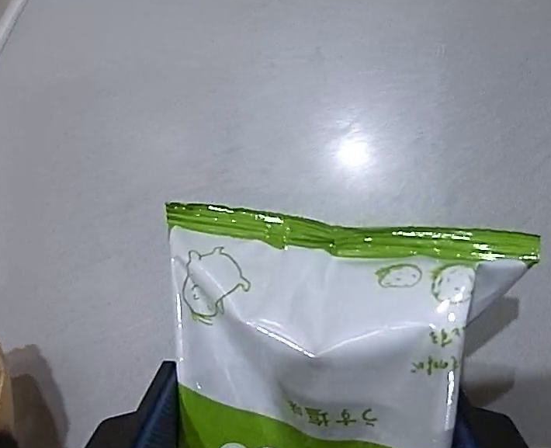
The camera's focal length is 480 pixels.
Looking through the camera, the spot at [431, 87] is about 17.4 centimeters away.
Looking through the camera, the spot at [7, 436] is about 13.2 centimeters away.
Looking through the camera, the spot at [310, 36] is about 19.5 centimeters away.
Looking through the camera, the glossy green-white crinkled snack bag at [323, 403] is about 9.6 centimeters away.
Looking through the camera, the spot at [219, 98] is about 19.4 centimeters away.
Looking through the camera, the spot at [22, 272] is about 19.1 centimeters away.
